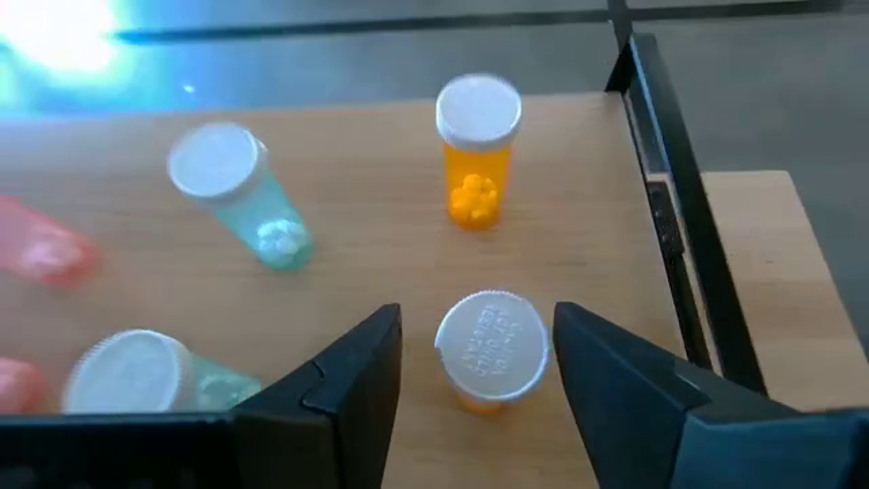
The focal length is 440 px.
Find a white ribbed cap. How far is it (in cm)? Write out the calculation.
Position in the image: (131, 378)
Edges: (72, 371), (192, 371)
Apparent size = 192 - 72 = 120 px
Real size ≈ 2.8 cm
Distance = focal length × real size / apparent size = 440 × 2.8 / 120 = 10.3 cm
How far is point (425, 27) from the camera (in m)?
1.729
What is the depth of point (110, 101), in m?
1.589
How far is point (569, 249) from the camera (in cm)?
18.3
